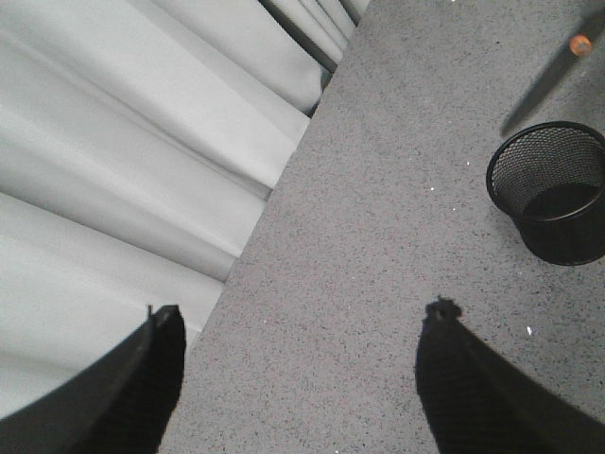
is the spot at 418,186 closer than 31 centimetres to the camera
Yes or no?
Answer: no
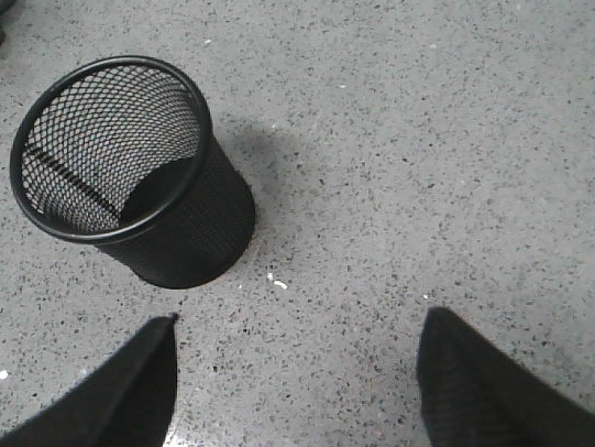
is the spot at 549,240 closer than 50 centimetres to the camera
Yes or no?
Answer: yes
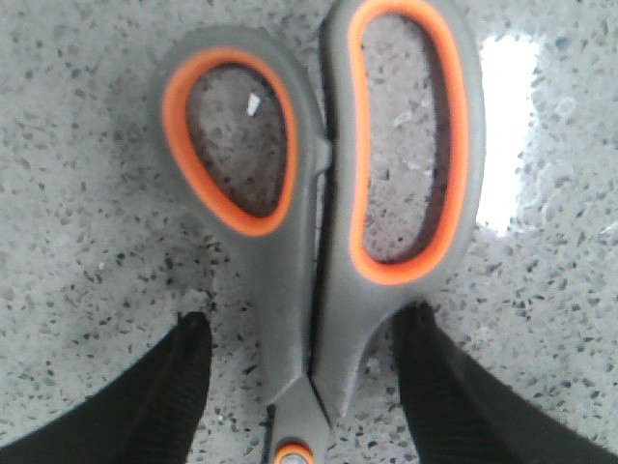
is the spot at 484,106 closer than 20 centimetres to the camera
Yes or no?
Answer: yes
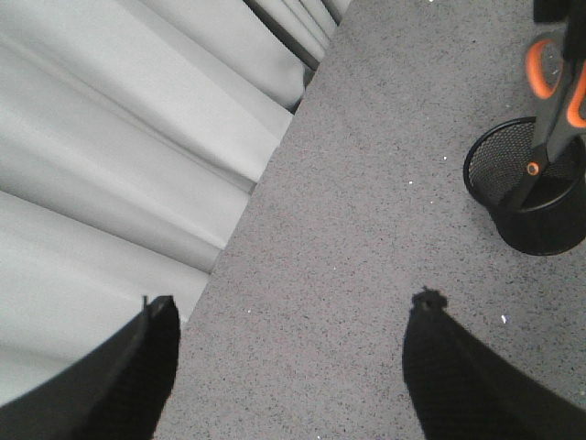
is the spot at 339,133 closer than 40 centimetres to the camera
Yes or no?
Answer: no
